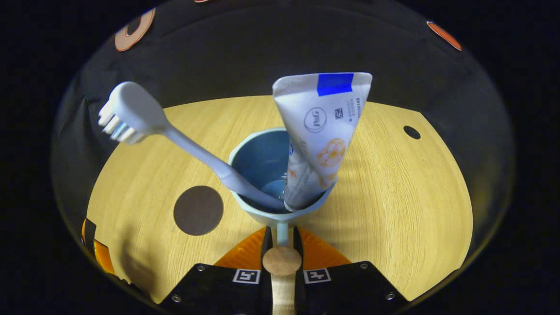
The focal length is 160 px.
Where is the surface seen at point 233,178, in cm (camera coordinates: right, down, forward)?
(-3.2, 1.6, 10.4)

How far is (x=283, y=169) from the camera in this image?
0.657 ft

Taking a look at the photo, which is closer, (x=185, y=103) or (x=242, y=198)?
(x=242, y=198)

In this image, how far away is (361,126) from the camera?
31.6 centimetres

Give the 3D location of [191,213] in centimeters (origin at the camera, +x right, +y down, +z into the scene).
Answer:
(-14.1, 10.1, 20.3)

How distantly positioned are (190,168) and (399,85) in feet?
1.865

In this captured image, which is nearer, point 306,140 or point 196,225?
point 306,140

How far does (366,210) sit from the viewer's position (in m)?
0.194

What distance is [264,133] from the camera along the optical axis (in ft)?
0.528

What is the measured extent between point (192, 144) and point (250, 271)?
0.090 m

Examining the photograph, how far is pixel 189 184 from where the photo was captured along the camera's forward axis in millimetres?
240

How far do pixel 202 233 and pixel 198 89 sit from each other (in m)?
0.436

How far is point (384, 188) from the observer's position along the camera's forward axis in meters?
0.214

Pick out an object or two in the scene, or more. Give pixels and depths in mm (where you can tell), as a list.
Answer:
- toothpaste [324,124]: 69 mm
- toothbrush [162,131]
- cup [259,165]: 184 mm
- coaster [198,210]: 208 mm

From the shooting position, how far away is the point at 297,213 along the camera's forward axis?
0.358 ft

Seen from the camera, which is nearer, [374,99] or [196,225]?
[196,225]

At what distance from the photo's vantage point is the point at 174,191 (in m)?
0.230

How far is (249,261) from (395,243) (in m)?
0.220
